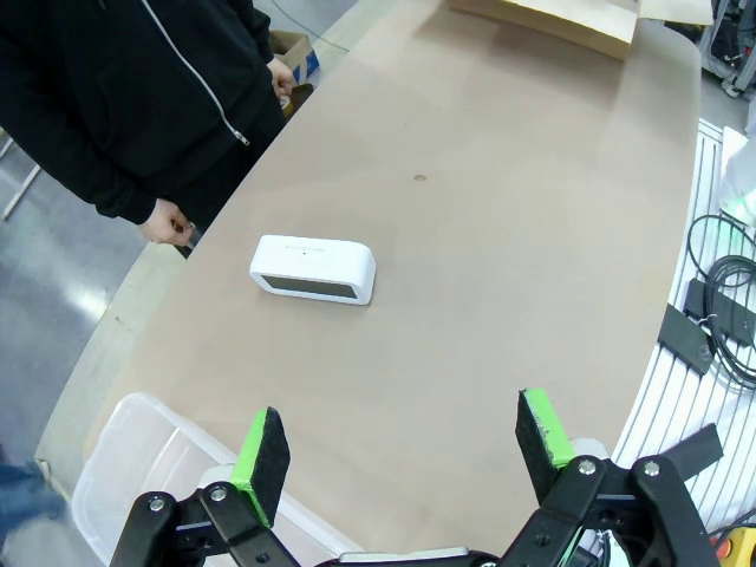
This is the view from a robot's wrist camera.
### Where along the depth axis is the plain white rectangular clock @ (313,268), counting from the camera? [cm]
The depth is 45.0 centimetres.

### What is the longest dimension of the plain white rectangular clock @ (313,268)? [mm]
About 139 millimetres.

